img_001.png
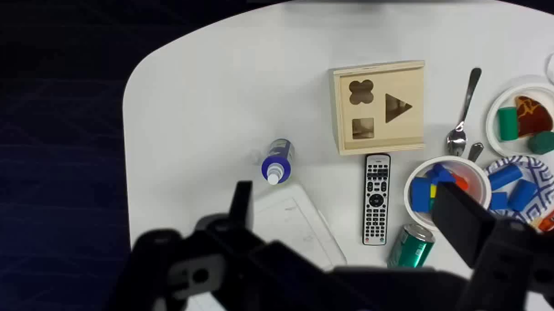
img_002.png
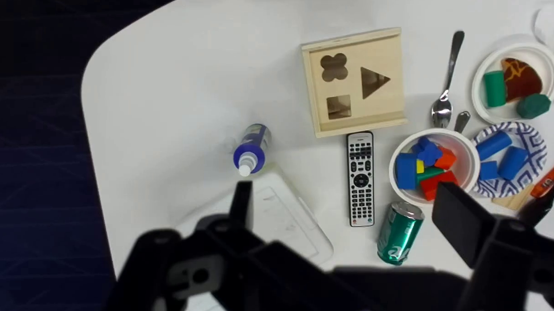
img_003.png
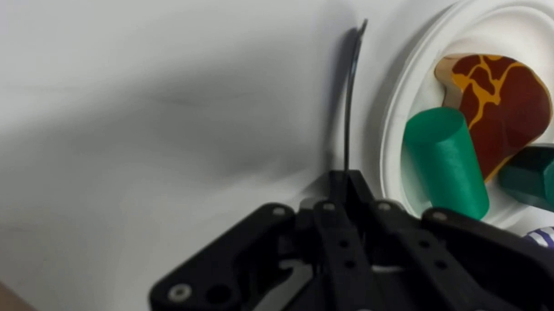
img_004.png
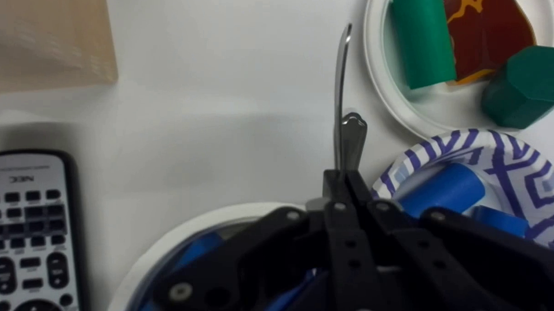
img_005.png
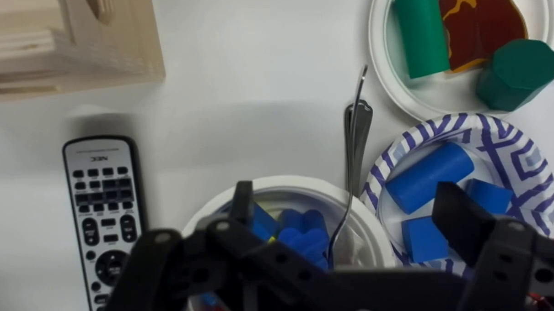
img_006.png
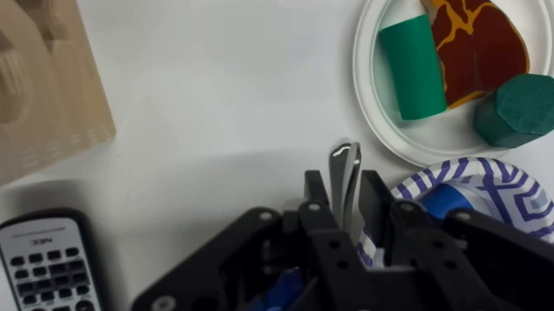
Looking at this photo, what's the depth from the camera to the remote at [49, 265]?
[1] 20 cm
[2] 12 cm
1
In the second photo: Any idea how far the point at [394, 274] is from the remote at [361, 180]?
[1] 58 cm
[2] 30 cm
1
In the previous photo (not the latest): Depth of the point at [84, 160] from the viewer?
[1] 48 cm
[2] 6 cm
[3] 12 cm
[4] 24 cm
4
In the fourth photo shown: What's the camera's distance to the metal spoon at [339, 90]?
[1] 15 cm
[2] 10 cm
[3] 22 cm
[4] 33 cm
3
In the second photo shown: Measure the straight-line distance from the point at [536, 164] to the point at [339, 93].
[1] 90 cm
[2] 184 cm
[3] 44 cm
3
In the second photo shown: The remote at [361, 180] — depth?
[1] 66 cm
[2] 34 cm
1
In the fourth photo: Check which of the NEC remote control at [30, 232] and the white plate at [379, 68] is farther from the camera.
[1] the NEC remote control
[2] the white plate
2
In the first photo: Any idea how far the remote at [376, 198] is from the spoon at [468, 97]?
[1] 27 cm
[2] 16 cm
1
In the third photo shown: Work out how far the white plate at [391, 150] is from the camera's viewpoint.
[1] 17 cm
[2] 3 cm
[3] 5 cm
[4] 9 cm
1
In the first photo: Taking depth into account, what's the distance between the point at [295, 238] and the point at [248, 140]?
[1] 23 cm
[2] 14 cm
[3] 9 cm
1
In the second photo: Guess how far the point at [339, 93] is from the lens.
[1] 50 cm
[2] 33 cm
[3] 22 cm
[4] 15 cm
1
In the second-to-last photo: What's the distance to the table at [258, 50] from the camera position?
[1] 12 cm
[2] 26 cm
2
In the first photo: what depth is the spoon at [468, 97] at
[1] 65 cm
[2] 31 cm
1
